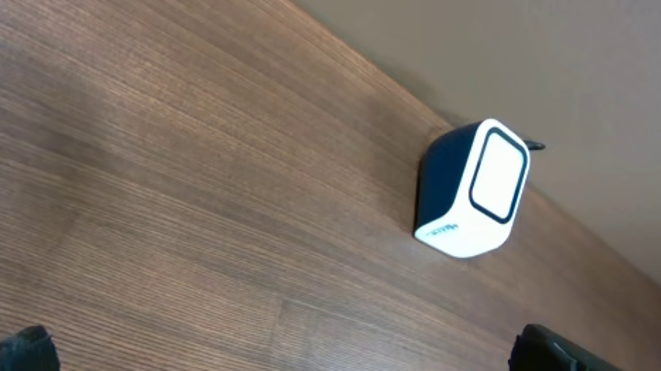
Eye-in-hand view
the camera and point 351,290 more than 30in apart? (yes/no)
No
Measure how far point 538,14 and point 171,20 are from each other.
13.1in
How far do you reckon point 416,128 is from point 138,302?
14.3in
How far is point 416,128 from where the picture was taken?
21.1in
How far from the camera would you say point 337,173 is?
17.1in
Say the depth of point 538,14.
17.5in
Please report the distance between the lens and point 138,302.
11.2in
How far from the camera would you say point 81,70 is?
11.9in
